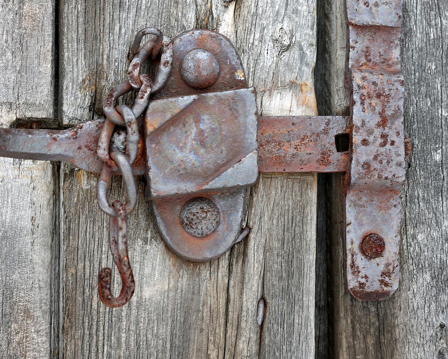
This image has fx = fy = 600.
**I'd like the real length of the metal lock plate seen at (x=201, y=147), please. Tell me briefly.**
Roughly 167 millimetres.

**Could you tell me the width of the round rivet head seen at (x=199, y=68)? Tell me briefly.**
Something like 29 millimetres.

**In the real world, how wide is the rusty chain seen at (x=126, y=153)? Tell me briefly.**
roughly 25 millimetres

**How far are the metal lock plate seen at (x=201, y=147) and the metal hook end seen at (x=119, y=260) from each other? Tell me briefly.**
Close to 101 millimetres.

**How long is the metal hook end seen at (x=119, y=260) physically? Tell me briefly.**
About 69 millimetres, I think.

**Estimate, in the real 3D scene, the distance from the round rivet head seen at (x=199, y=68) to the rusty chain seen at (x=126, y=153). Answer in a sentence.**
They're about 85 millimetres apart.

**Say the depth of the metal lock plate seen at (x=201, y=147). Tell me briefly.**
Roughly 435 millimetres from the viewpoint.

